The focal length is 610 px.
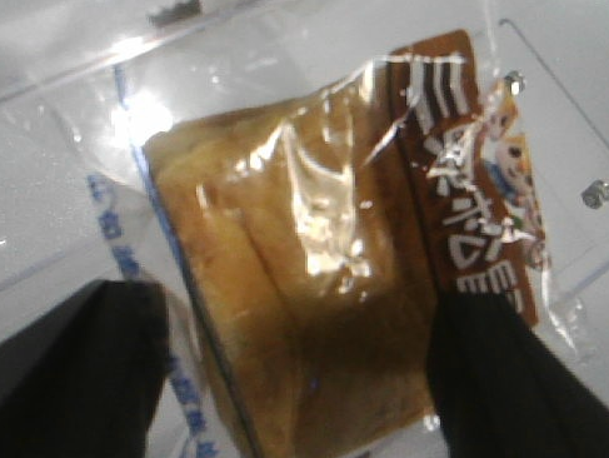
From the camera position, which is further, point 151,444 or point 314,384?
point 151,444

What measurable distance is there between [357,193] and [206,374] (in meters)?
0.044

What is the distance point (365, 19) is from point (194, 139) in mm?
256

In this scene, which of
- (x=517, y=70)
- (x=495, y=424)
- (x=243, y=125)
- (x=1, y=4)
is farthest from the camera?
(x=517, y=70)

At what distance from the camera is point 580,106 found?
14.01 inches

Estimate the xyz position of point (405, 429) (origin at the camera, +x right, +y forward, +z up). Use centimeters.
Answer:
(2.1, 13.3, -4.2)

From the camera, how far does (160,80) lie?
0.981 feet

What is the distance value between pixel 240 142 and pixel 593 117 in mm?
307

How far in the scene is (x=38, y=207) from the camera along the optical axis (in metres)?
0.269

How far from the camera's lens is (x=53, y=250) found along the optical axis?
0.869 feet

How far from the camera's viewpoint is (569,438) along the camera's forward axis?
3.09 inches

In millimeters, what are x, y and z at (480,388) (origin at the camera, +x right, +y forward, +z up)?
(25, 89, -23)

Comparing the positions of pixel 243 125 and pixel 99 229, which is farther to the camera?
pixel 99 229

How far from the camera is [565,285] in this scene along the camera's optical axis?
0.318 meters

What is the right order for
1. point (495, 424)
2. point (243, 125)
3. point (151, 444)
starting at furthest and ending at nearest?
point (151, 444), point (243, 125), point (495, 424)

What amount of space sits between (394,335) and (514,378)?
0.036m

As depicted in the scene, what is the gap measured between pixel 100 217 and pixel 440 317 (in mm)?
200

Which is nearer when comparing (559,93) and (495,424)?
(495,424)

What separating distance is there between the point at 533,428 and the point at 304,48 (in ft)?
0.902

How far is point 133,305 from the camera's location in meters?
0.107

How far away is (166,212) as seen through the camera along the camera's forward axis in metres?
0.108

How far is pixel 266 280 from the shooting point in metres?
0.114

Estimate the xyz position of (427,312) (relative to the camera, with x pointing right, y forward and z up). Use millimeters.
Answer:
(24, 123, -16)
